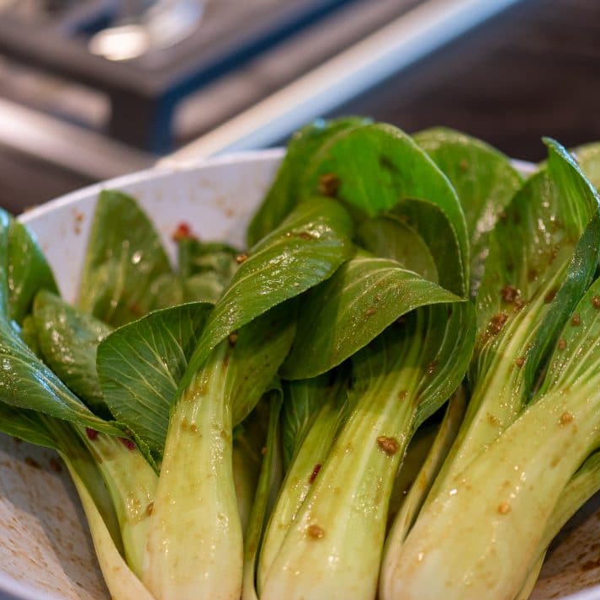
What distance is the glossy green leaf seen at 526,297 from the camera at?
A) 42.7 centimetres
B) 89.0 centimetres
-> A)
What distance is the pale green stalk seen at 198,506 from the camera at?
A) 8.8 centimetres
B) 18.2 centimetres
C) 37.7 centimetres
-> C)
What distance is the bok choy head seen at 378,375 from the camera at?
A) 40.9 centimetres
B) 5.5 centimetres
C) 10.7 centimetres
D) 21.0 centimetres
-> A)
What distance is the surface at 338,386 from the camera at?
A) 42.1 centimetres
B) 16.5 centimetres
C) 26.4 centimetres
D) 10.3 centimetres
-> A)
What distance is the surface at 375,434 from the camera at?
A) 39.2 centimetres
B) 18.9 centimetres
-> A)
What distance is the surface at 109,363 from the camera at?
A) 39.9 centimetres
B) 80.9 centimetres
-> A)
